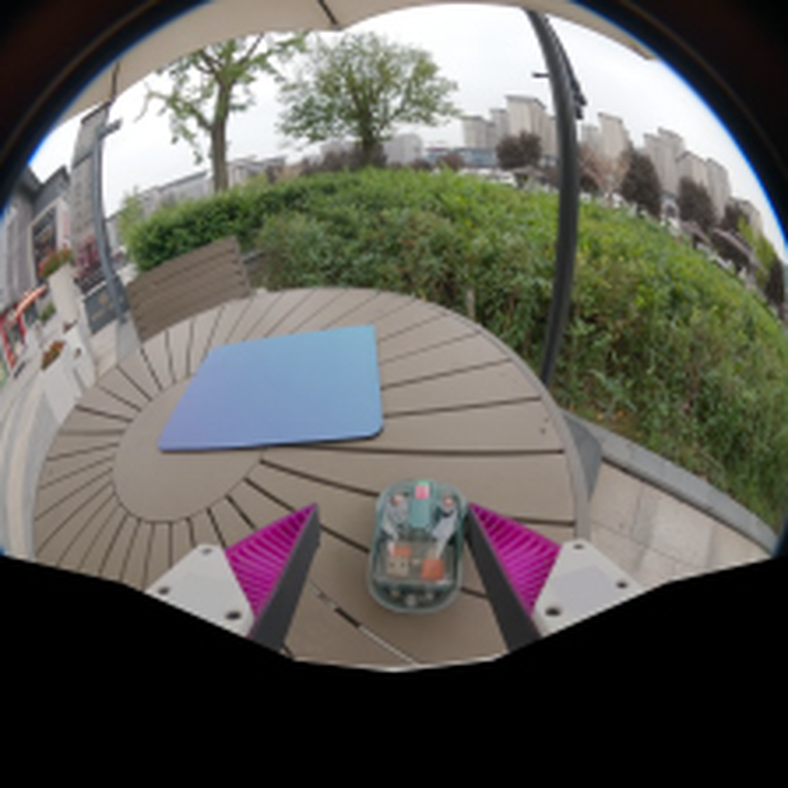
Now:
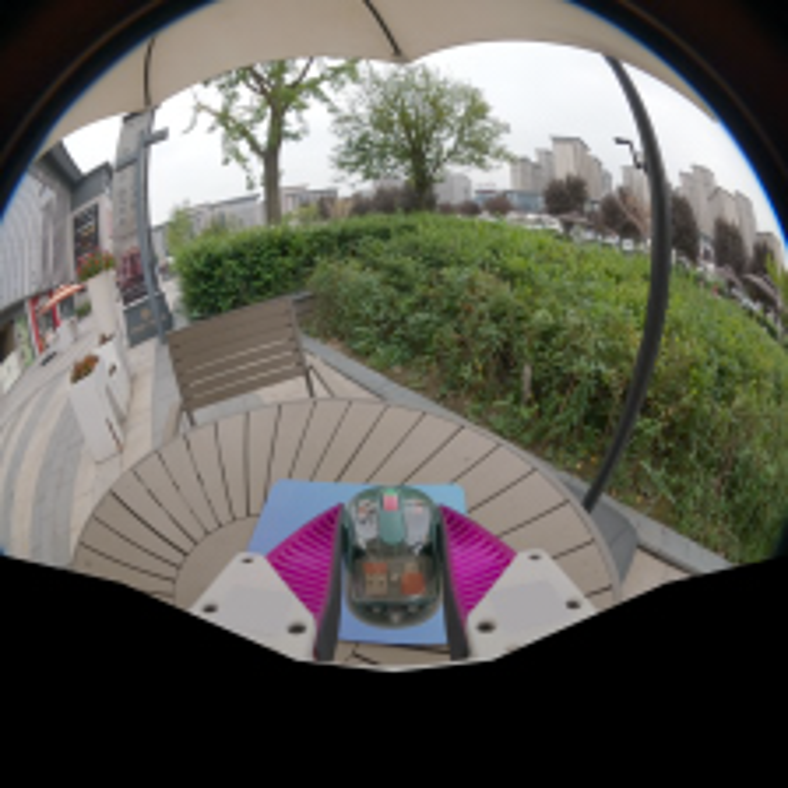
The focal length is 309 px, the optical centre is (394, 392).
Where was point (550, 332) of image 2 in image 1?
[490, 258]
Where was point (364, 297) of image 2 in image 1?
[310, 246]
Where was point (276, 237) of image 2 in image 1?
[224, 202]
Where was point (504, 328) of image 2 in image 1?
[446, 259]
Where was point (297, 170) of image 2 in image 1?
[244, 140]
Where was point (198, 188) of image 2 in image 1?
[150, 170]
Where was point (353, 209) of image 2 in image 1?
[301, 173]
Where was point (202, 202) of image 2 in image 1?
[151, 186]
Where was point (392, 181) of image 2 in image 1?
[339, 143]
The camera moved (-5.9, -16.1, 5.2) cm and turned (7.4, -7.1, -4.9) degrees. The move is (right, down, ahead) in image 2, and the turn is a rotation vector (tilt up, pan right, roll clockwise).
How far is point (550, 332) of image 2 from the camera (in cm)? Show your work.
Same point in image 1: (490, 258)
Lens distortion: too large to triangulate
Depth: about 139.2 cm
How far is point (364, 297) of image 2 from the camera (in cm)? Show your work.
Same point in image 1: (310, 246)
Lens distortion: too large to triangulate
Depth: about 238.7 cm
